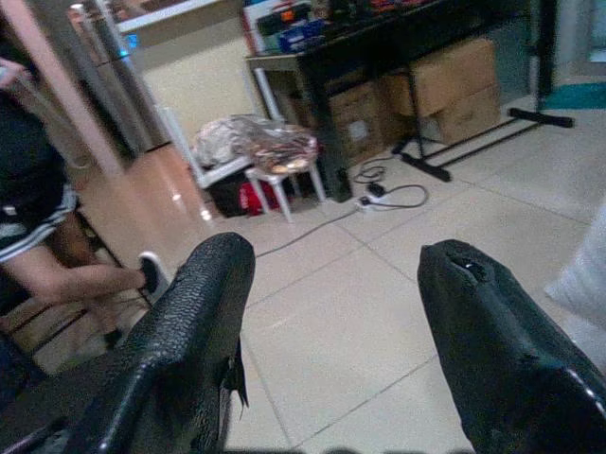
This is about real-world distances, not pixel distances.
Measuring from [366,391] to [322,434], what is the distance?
0.15 m

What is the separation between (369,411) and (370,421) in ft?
0.07

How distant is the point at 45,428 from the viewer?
0.76 metres

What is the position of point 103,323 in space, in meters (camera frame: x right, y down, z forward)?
(-0.710, 0.337, 1.331)

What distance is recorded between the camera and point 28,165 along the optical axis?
1041 mm

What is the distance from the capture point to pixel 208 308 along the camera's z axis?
6.7 cm

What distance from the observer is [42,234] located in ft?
3.57

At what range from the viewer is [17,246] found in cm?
104.1

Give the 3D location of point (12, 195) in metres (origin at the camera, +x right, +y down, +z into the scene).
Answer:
(-0.784, -0.082, 1.017)

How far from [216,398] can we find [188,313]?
0.63 inches

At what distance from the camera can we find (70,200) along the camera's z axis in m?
1.19

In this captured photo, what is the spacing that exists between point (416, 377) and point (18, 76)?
4.168 ft

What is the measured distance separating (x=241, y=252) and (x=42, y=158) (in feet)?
4.07

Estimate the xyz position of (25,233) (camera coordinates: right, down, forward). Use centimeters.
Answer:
(-77.8, 1.9, 105.4)

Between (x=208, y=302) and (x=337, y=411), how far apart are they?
1.02 metres

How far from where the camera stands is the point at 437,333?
8.9 centimetres

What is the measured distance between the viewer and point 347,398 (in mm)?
994

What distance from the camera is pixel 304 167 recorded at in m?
1.67
